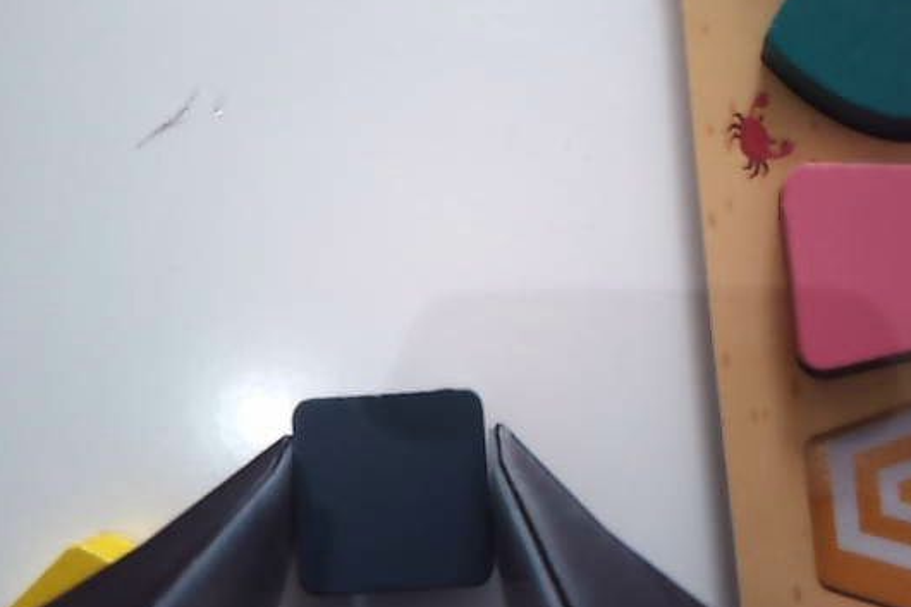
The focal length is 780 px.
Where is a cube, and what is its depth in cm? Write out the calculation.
Location: (392, 487)
Edges: (384, 394), (397, 589)
Size in the image = √((397 − 384)² + (589 − 394)²) = 195 px
True size ≈ 2.9 cm
Depth = focal length × true size / size in the image = 780 × 2.9 / 195 = 11.6 cm
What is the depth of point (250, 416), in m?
0.13
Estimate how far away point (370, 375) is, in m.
0.13
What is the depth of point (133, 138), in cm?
13.9
